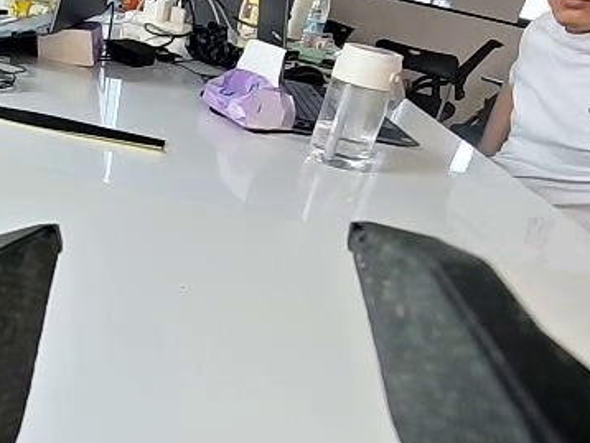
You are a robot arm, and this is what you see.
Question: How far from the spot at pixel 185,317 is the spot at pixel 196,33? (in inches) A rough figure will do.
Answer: 34 in or so.

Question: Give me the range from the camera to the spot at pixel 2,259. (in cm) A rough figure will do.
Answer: Roughly 7 cm.

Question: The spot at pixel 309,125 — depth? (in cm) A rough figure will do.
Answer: Around 80 cm.

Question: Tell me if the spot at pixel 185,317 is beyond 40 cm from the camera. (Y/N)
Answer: N

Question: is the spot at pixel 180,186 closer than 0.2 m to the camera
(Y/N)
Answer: N

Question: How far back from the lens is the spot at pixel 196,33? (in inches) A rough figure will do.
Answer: Close to 41 in.

